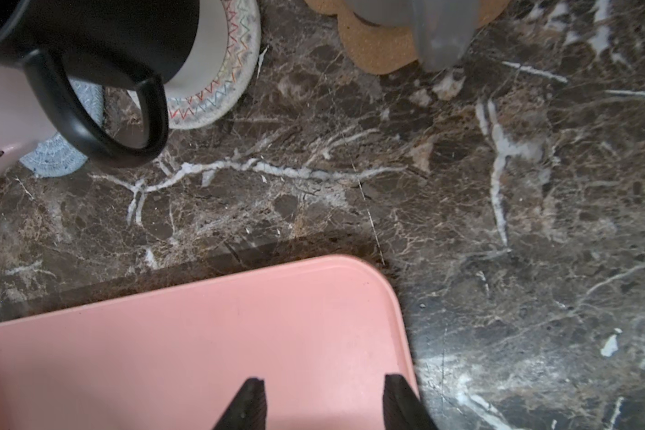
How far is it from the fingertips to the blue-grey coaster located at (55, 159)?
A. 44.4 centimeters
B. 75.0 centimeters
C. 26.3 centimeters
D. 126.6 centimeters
C.
